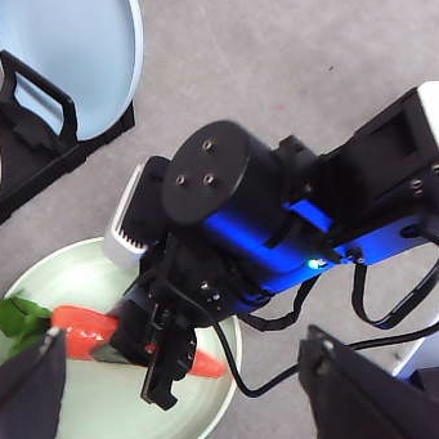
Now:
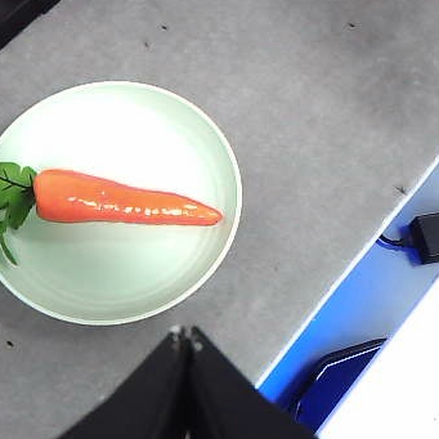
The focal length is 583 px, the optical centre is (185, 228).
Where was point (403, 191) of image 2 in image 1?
[398, 357]
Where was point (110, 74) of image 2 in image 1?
hidden
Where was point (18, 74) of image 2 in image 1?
[39, 225]
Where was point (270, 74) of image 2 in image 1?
hidden
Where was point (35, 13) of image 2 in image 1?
[60, 172]
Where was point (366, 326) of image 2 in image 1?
out of view
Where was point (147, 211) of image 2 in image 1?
hidden
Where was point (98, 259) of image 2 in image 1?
[98, 410]
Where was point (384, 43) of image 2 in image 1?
hidden
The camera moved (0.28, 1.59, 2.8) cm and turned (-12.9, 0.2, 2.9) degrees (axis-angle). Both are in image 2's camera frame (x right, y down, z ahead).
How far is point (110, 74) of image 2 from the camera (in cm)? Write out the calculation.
Match in image 1: hidden, so can't triangulate
Depth by eye: about 51.6 cm
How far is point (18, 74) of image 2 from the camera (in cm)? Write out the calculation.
Match in image 1: (39, 225)
Lens distortion: small
With the camera's turn undone = (39, 225) rotated by (12.9, -0.2, -2.9) degrees = (30, 99)
Disparity in y = 99 - 74 = 25 px
Pixels from centre = 99 - 228 = -129 px
Depth = (focal length * move down - pixels from centre * move ahead) / disparity = (583 * 1.59 - (-129) * 2.8) / 25 = (926.97 - (-361.2)) / 25 = 1288.17 / 25 = 51.5 cm
